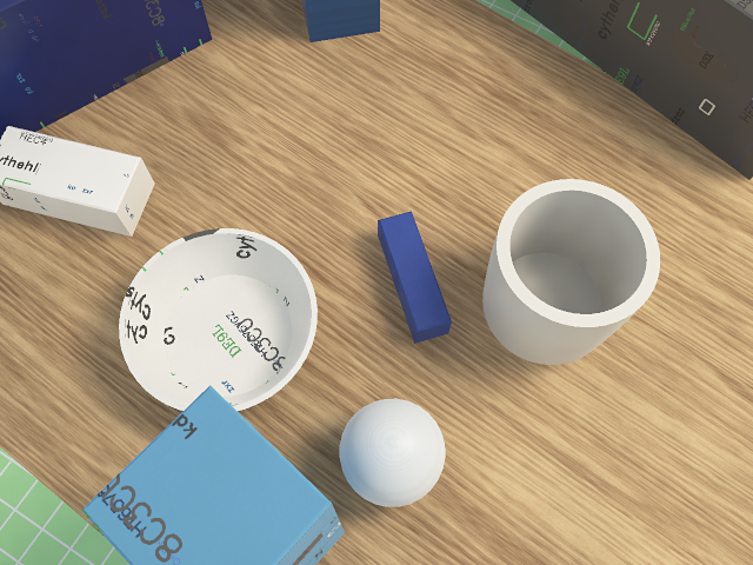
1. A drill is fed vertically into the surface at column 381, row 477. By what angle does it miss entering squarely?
About 39 deg.
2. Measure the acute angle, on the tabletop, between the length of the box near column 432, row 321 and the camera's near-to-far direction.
About 18 deg.
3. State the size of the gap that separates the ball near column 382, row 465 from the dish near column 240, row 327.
About 3cm.
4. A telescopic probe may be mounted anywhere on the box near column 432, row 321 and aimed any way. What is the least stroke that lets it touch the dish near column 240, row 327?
About 4cm.
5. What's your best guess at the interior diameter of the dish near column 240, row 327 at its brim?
About 7cm.
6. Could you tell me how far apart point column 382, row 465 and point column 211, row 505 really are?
About 8cm.
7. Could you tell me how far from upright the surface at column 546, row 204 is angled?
About 1 deg.
